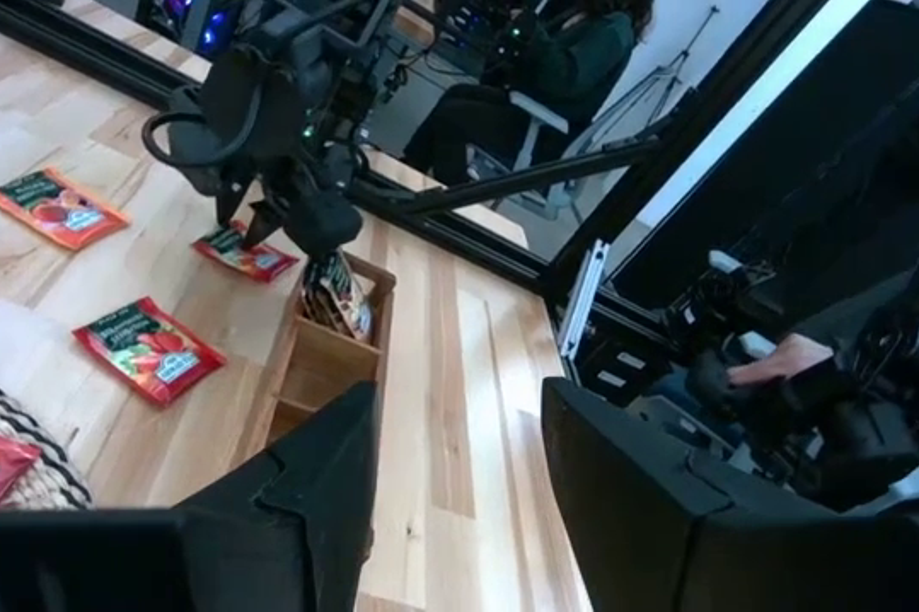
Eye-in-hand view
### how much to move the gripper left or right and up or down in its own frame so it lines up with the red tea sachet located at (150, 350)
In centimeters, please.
left 18.6 cm and down 9.4 cm

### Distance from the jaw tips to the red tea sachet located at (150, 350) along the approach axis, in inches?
approximately 9.3 in

